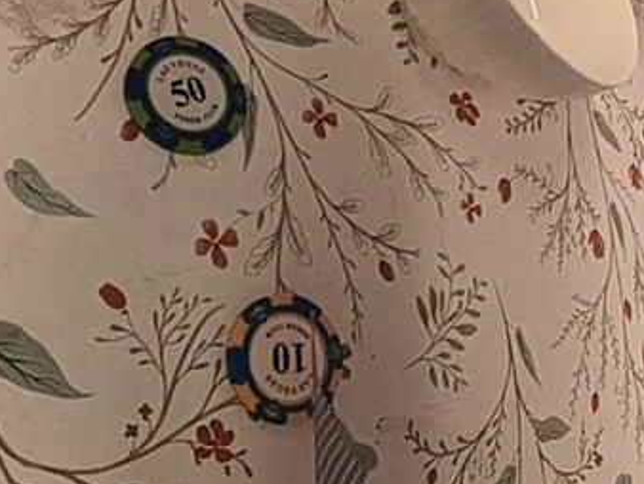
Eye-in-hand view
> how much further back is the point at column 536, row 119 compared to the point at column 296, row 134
Around 3.4 in, I think.
